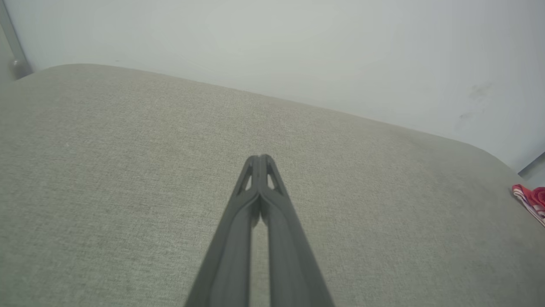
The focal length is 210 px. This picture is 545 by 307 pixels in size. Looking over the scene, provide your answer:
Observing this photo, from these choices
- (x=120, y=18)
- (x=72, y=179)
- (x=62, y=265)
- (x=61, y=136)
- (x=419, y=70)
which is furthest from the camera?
(x=419, y=70)

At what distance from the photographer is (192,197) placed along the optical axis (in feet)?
0.719

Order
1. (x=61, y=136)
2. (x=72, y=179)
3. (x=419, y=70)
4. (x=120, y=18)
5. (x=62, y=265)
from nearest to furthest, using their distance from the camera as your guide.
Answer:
1. (x=62, y=265)
2. (x=72, y=179)
3. (x=61, y=136)
4. (x=120, y=18)
5. (x=419, y=70)

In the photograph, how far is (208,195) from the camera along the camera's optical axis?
225mm

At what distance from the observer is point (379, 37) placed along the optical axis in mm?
554

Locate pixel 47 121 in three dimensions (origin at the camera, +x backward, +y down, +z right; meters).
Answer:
(-0.249, -0.040, -0.282)

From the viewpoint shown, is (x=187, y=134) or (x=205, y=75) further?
(x=205, y=75)

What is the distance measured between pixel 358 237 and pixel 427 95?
650mm

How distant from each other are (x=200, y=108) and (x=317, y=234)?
263mm

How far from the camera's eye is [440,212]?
0.966ft

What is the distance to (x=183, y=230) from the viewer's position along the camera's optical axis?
193 millimetres

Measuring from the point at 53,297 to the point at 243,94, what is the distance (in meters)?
0.395

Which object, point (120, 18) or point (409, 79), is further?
point (409, 79)

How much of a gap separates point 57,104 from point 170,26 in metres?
0.363

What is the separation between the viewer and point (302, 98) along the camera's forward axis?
26.12 inches

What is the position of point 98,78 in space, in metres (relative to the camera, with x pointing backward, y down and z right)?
(-0.359, -0.132, -0.309)

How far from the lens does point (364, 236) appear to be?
0.236 m

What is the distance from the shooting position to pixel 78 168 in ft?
0.689

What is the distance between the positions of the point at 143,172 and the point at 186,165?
0.044 m

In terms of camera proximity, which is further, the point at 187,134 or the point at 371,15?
the point at 371,15

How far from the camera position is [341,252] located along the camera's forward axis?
21.7 cm

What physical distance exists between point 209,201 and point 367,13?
0.584 m

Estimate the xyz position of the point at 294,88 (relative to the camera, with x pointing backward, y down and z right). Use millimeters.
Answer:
(-641, -198, 67)
